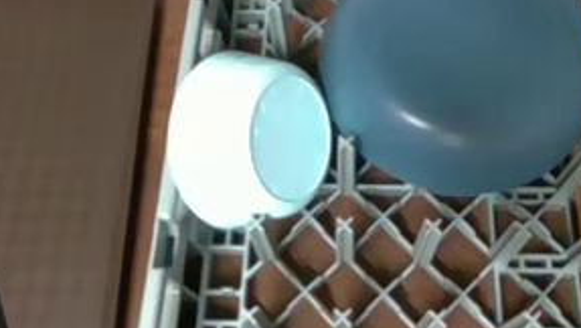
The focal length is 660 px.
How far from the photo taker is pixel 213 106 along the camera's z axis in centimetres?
40.3

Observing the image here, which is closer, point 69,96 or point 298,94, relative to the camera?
point 298,94

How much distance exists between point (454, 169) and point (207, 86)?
16.4cm

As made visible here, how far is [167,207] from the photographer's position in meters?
0.409

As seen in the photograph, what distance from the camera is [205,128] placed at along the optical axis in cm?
40.2

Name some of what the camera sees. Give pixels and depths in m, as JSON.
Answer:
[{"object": "upturned dark blue bowl", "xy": [464, 55], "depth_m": 0.417}, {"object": "light blue cup", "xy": [250, 138], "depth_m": 0.396}]

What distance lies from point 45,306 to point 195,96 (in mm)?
198

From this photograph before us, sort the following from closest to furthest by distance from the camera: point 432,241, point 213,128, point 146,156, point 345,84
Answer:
point 213,128 → point 345,84 → point 432,241 → point 146,156

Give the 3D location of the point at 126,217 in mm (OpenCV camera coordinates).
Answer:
(-121, 39, 507)

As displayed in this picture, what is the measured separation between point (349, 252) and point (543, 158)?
148 millimetres

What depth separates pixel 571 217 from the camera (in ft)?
1.534

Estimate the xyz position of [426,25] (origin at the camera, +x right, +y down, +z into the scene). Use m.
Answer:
(0.090, -0.092, 0.424)

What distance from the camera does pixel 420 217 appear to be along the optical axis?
1.577 feet

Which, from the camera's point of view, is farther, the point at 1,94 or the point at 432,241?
the point at 1,94

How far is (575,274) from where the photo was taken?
447mm

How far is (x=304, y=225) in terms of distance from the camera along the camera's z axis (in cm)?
48.4

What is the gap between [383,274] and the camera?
1.549 feet

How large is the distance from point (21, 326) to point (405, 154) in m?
0.293
